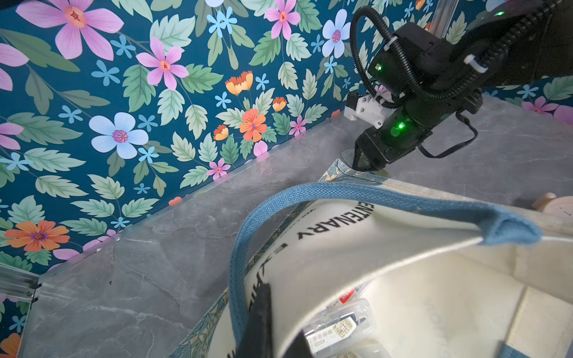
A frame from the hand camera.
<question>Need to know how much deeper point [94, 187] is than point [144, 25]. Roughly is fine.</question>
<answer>Approximately 10 centimeters.</answer>
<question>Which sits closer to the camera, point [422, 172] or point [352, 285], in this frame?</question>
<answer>Point [352, 285].</answer>
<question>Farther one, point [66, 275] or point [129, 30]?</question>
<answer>Point [66, 275].</answer>
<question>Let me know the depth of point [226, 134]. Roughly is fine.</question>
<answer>Approximately 47 centimeters.</answer>
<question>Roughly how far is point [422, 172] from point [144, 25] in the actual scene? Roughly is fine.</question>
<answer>Approximately 56 centimeters.</answer>
